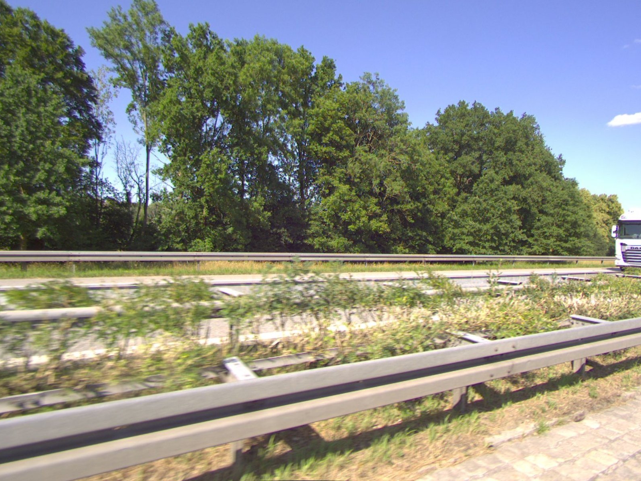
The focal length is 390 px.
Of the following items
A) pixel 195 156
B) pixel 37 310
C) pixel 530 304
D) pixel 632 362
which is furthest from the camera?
pixel 195 156

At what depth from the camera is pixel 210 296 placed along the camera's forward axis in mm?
3319

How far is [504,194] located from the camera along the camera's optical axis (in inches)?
1884

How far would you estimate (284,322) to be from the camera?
10.3 ft

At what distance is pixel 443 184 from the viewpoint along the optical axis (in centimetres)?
5672

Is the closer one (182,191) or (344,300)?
(344,300)

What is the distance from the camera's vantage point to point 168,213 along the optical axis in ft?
123

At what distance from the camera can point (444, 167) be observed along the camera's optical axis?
57.8 metres

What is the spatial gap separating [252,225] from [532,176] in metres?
40.8

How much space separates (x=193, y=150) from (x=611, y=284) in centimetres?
3462

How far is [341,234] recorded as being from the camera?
149 ft

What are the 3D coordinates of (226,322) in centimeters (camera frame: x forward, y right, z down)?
(284, -69, 57)

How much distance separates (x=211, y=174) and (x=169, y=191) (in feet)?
17.3

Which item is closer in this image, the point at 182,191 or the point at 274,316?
the point at 274,316

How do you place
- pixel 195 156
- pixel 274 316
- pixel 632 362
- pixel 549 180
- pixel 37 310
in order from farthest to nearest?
pixel 549 180
pixel 195 156
pixel 632 362
pixel 274 316
pixel 37 310

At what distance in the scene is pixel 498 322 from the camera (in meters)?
3.64

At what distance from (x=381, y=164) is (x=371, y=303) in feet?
138

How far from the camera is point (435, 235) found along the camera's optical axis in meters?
55.0

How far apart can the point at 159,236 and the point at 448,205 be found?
38.8m

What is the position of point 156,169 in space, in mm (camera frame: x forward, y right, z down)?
(38454, -16241, -6756)

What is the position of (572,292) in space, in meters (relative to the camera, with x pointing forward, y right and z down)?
(5.52, 3.43, 0.68)

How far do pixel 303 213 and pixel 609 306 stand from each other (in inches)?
1613
